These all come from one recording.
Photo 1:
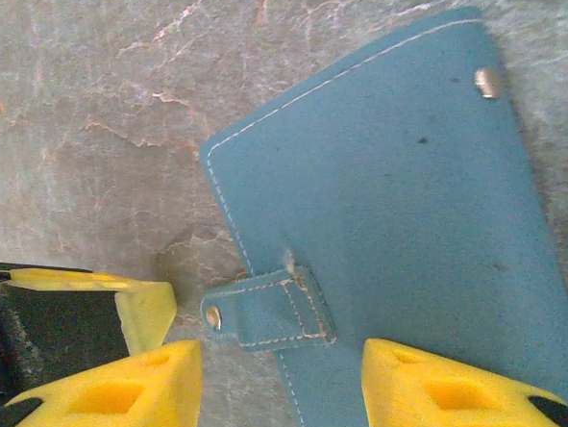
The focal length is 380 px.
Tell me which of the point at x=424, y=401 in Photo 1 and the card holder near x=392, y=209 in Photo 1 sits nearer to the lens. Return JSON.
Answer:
{"value": "point at x=424, y=401 in Photo 1"}
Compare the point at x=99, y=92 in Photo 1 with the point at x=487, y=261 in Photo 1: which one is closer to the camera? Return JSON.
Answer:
{"value": "point at x=487, y=261 in Photo 1"}
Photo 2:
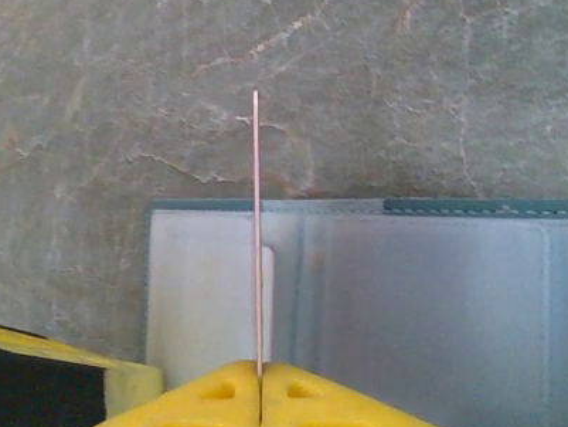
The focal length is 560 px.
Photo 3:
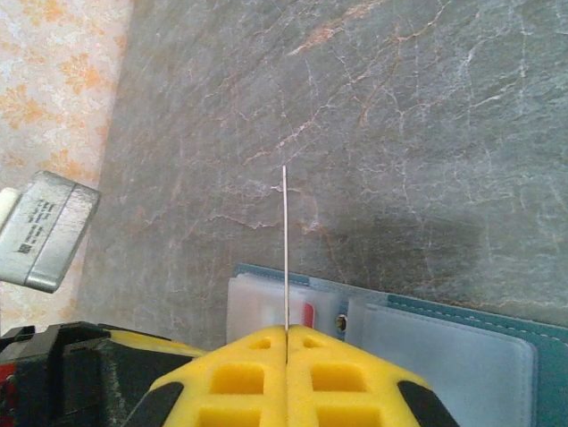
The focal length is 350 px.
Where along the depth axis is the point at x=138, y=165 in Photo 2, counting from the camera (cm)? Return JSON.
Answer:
{"value_cm": 22.4}
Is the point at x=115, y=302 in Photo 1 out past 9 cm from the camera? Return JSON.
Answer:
{"value": true}
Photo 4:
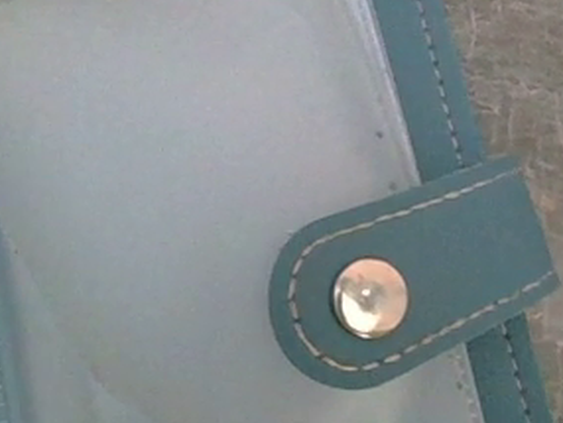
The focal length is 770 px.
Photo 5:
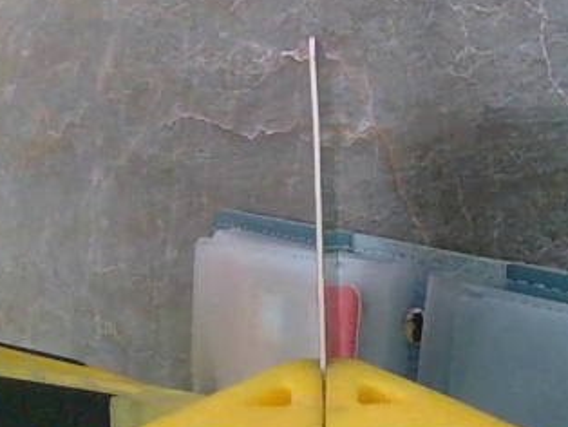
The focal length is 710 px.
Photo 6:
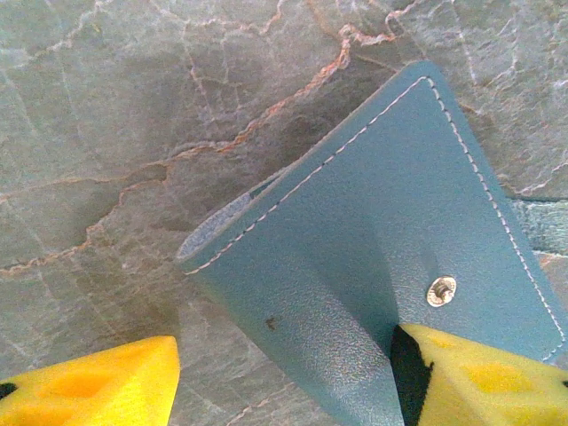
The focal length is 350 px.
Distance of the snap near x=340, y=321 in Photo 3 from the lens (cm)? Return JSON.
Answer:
{"value_cm": 14.5}
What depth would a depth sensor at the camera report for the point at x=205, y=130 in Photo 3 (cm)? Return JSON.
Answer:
{"value_cm": 26.3}
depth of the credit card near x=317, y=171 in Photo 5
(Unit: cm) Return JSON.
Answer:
{"value_cm": 17.4}
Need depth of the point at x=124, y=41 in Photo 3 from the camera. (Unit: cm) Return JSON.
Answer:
{"value_cm": 53.9}
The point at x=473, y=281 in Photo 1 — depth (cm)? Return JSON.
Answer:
{"value_cm": 8.3}
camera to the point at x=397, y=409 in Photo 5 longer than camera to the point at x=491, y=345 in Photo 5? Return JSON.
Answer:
{"value": false}
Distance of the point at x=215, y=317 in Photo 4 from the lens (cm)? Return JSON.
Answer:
{"value_cm": 9.8}
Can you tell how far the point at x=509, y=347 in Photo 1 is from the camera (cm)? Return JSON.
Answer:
{"value_cm": 8.1}
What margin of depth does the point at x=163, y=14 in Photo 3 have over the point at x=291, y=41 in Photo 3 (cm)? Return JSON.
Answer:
{"value_cm": 17.3}
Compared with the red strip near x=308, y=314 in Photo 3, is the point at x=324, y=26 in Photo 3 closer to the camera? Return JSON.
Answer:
{"value": false}
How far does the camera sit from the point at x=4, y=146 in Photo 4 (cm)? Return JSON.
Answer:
{"value_cm": 10.0}
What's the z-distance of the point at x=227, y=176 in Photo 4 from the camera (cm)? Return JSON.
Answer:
{"value_cm": 9.6}
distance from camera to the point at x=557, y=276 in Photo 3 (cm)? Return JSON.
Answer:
{"value_cm": 9.7}
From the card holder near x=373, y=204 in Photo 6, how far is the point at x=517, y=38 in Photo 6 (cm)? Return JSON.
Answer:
{"value_cm": 6.6}
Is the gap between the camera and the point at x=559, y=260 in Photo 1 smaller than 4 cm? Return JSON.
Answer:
{"value": false}
